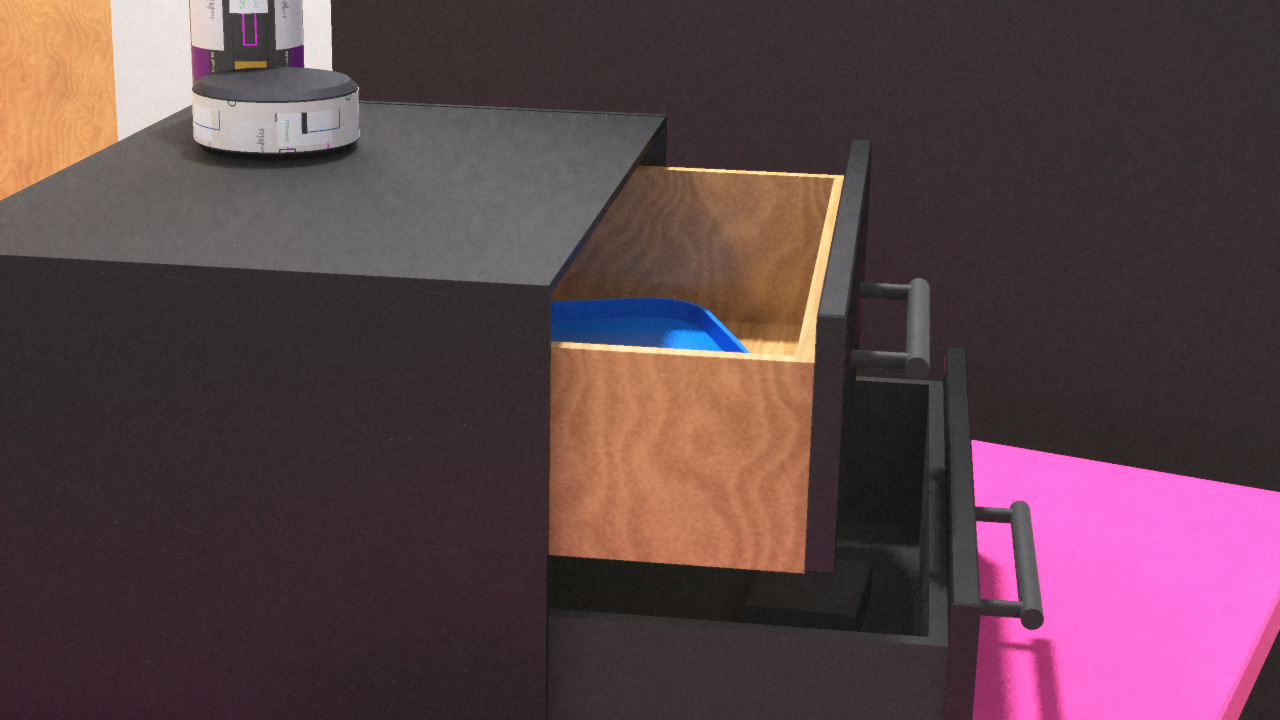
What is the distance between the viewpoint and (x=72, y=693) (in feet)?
2.94

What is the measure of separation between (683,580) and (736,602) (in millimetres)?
40

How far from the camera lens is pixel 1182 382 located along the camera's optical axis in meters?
1.40

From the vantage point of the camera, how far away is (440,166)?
1.03m

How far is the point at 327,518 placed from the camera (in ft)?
2.80

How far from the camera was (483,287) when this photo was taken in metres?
0.81

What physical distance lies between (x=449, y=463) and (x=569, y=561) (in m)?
0.32

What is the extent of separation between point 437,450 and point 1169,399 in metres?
0.72

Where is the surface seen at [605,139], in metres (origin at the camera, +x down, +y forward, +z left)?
(-0.119, 1.103, 0.019)

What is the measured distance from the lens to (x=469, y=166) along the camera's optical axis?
3.372 feet

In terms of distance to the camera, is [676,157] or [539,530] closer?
[539,530]

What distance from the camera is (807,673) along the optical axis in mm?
855

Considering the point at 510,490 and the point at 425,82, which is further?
the point at 425,82

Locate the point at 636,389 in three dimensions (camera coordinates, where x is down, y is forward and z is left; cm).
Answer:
(1.2, 82.9, 0.1)

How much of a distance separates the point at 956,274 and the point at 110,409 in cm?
74.9

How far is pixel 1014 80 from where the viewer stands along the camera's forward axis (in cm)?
139.4

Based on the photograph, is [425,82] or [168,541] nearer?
[168,541]
